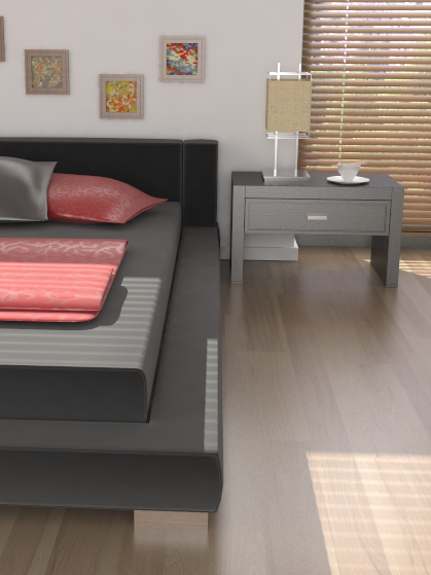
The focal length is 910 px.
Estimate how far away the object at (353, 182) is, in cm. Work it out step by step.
Endpoints: (326, 179), (369, 181)
Physical size ≈ 18.3 cm
Size in the image = √((369 − 326)² + (181 − 179)²) = 43 px
Depth = focal length × physical size / size in the image = 910 × 18.3 / 43 = 387.3 cm
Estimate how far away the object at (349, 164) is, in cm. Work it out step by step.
Endpoints: (335, 164), (366, 163)
Physical size ≈ 13.0 cm
Size in the image = √((366 − 335)² + (164 − 163)²) = 31 px
Depth = focal length × physical size / size in the image = 910 × 13.0 / 31 = 381.6 cm
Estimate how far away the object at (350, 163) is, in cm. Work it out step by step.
Endpoints: (336, 163), (366, 163)
Physical size ≈ 12.8 cm
Size in the image = 366 − 336 = 30 px
Depth = focal length × physical size / size in the image = 910 × 12.8 / 30 = 388.3 cm
